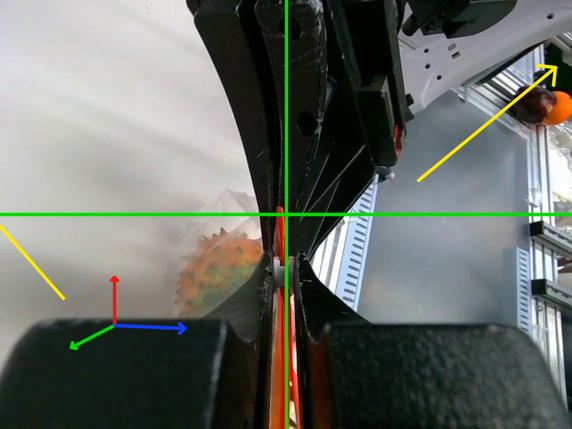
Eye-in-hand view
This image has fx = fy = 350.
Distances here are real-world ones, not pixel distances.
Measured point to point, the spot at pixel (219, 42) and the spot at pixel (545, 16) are 37 cm apart.
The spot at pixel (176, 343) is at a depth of 3 cm.
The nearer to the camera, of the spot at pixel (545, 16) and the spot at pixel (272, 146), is the spot at pixel (272, 146).
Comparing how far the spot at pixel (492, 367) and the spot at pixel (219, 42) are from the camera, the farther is the spot at pixel (219, 42).
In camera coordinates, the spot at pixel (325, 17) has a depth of 12 cm.
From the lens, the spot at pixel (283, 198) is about 16 cm away.
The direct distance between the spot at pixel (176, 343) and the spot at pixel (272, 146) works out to 13 cm.
